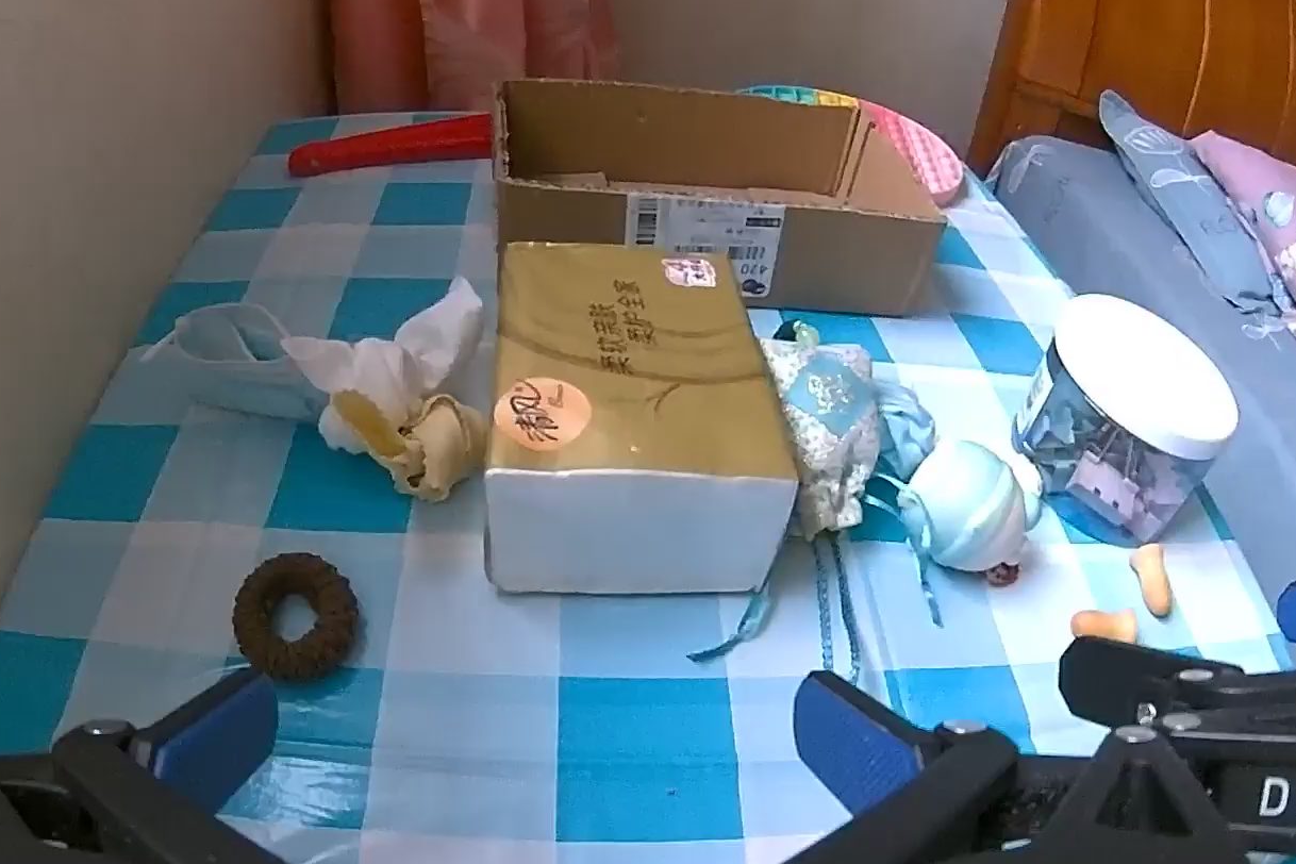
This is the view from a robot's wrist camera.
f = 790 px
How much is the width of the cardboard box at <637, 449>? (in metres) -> 0.090 metres
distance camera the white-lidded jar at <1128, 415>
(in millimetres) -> 245 millimetres
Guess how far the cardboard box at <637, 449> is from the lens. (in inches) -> 9.0 inches
